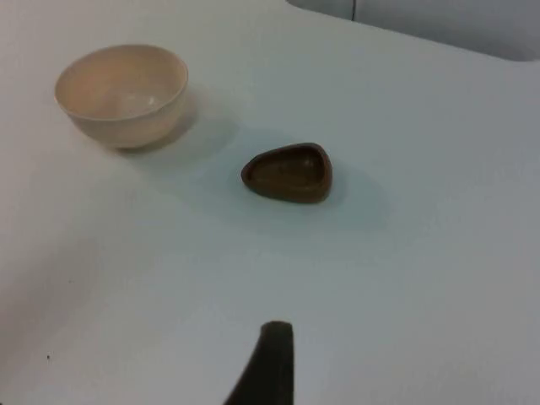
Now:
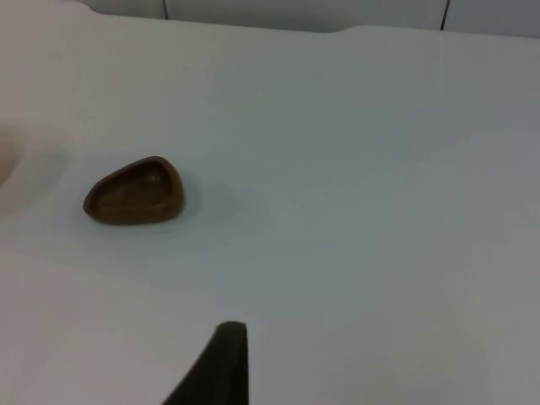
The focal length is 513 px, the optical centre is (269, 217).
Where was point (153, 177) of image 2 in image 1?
[306, 162]
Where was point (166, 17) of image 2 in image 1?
[352, 18]
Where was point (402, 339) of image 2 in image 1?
[517, 379]
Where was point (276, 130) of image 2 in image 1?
[434, 144]
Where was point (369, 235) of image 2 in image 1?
[507, 269]
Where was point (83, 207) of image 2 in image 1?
[241, 174]
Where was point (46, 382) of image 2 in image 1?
[179, 312]
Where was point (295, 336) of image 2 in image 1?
[407, 343]
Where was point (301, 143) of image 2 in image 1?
[458, 162]
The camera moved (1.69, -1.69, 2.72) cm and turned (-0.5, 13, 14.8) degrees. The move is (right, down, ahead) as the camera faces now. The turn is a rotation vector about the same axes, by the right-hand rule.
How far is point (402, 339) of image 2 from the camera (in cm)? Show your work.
Match in image 1: (517, 379)
Lens distortion: small
Without the rotation = (517, 379) rotated by (0.5, -13, -14.8) degrees = (415, 312)
Disparity in y = 312 - 339 = -27 px
Pixels from centre = 312 - 217 = 95 px
Depth = (focal length · move down - pixels from centre · move ahead) / disparity = (513 · (-1.69) - 95 · 2.72) / (-27) = (-866.97 - 258.4) / (-27) = -1125.37 / (-27) = 41.7 cm
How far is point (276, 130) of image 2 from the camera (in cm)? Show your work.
Match in image 1: (434, 144)
Lens distortion: small
Without the rotation = (434, 144) rotated by (0.5, -13, -14.8) degrees = (290, 119)
Disparity in x = 290 - 276 = 14 px
Pixels from centre = 290 - 269 = 21 px
Depth = (focal length · move right - pixels from centre · move ahead) / disparity = (513 · 1.69 - 21 · 2.72) / 14 = (866.97 - 57.12) / 14 = 809.85 / 14 = 57.8 cm
